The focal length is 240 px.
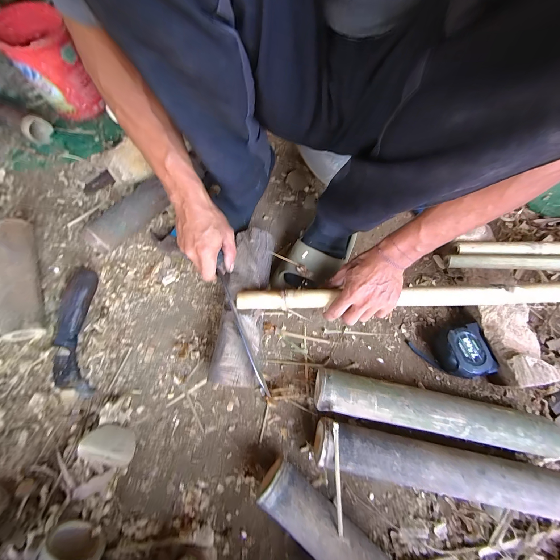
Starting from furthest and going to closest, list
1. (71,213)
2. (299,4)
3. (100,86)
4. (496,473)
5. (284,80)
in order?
1. (71,213)
2. (496,473)
3. (100,86)
4. (284,80)
5. (299,4)

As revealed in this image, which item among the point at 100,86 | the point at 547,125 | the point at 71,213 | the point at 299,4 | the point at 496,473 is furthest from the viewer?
the point at 71,213

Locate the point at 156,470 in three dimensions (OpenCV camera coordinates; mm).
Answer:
(-186, 286, 364)

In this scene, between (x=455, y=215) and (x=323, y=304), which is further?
(x=323, y=304)

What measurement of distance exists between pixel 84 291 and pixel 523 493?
731 mm

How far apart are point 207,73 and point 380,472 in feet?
1.615

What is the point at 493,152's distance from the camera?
0.152m

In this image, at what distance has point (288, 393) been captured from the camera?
0.404 metres

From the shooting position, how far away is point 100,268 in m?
0.473

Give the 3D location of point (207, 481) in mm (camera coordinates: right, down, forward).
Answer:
(-108, 298, 360)

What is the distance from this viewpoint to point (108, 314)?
0.444m

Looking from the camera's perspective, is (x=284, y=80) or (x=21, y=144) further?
(x=21, y=144)

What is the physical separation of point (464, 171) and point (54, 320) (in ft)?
2.023

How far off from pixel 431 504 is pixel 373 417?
162 mm

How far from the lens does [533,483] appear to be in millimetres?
324

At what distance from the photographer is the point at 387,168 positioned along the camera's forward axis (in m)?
0.230

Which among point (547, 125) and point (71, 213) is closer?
point (547, 125)

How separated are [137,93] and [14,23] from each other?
1.666 feet

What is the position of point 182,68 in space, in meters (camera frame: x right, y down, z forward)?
(-0.081, -0.176, 0.202)

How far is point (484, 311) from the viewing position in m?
0.426

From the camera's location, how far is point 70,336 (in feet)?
1.373

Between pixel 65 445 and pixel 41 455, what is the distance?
3.6 centimetres

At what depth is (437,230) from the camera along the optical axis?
0.302 m
